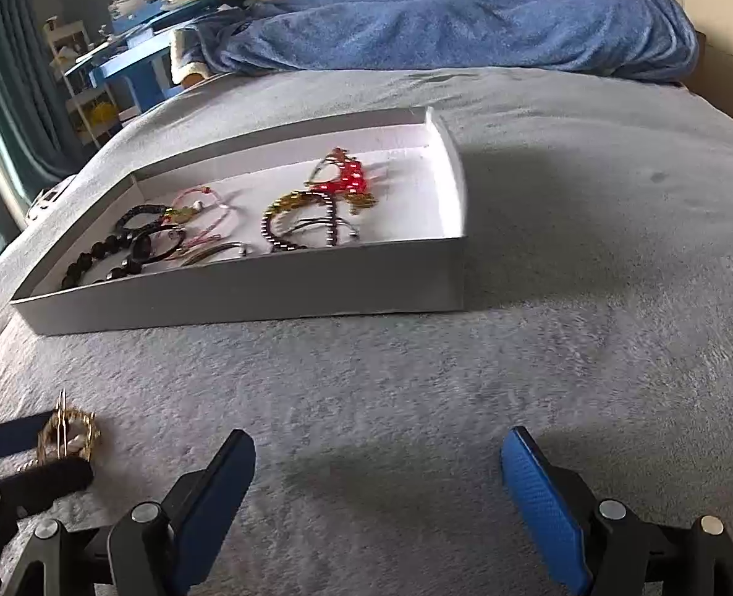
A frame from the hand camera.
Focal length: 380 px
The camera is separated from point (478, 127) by 344 mm.
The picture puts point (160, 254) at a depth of 239 mm.
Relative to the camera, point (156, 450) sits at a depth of 126 mm.
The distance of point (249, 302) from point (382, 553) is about 115 mm.
